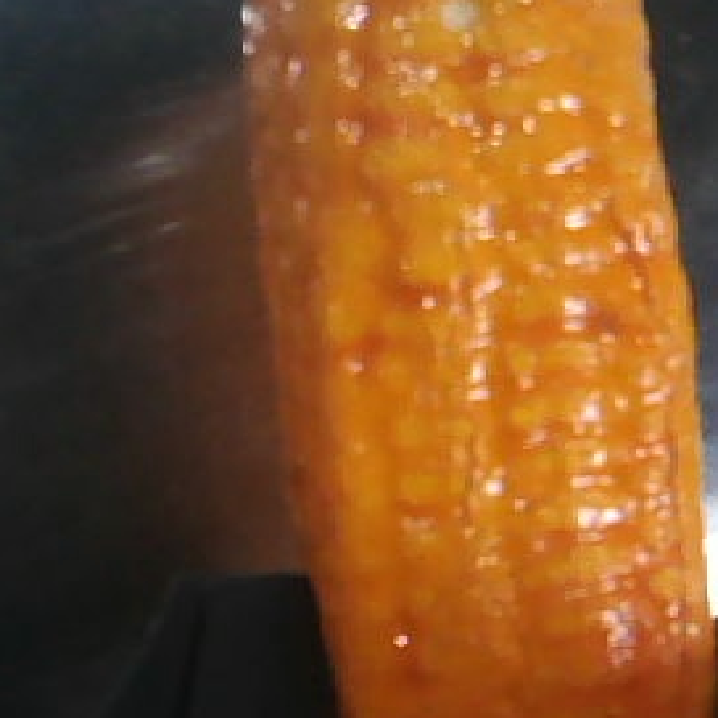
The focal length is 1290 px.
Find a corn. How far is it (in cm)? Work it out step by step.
Location: (479, 283)
Edges: (283, 390), (693, 348)
Apparent span = √((693 − 283)² + (390 − 348)²) = 412 px
True span ≈ 3.2 cm
Distance = focal length × true span / apparent span = 1290 × 3.2 / 412 = 10.0 cm
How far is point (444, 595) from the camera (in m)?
0.095
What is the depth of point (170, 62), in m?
0.162
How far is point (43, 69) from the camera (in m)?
0.157
